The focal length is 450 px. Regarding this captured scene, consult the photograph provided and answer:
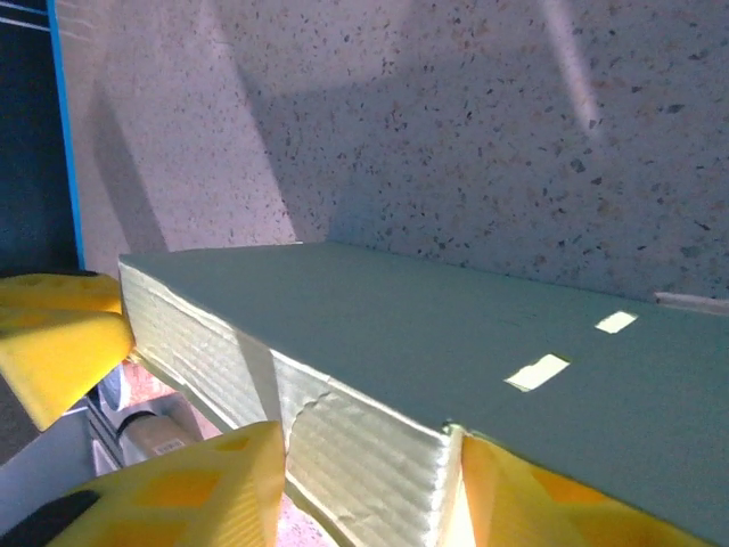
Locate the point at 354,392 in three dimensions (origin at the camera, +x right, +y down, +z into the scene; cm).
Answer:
(-0.2, 2.0, 7.8)

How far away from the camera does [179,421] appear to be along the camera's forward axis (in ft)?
1.36

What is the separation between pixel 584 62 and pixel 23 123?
69.9cm

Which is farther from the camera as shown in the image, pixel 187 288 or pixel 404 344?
pixel 187 288

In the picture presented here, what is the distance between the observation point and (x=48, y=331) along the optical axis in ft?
0.47

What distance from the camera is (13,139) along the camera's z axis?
57.7 centimetres

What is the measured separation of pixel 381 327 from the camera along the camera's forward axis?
0.349 ft

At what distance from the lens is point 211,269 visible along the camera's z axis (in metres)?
0.15

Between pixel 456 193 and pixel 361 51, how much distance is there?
0.08 m

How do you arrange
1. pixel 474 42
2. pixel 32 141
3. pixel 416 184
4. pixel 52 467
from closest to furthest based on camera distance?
pixel 474 42
pixel 416 184
pixel 32 141
pixel 52 467

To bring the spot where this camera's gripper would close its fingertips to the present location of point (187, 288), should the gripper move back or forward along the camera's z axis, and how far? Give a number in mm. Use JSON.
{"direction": "forward", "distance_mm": 38}

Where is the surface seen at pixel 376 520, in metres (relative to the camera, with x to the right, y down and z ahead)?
(0.002, 0.044, 0.081)

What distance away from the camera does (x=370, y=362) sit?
8.8 cm

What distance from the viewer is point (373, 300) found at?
0.13m

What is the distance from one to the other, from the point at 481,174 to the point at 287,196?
0.399ft

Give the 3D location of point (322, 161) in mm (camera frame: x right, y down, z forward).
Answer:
(-22, -59, 224)

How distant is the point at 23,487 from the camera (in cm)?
65.1

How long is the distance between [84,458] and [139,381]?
52.7 centimetres

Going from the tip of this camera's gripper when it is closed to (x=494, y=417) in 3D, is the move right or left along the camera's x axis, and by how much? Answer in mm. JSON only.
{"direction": "right", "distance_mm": 19}

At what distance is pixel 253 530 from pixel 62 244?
0.71 meters

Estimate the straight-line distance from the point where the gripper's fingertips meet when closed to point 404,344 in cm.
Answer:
2.2

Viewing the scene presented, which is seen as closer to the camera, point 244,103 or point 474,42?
point 474,42

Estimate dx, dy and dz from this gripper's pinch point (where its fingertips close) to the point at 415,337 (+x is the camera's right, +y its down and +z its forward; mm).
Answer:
(10, -21, 8)

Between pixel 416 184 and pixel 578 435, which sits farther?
pixel 416 184

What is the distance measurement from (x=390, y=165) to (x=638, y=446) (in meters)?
0.15

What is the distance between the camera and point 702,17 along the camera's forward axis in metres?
0.11

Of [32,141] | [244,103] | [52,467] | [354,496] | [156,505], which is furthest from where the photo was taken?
[52,467]
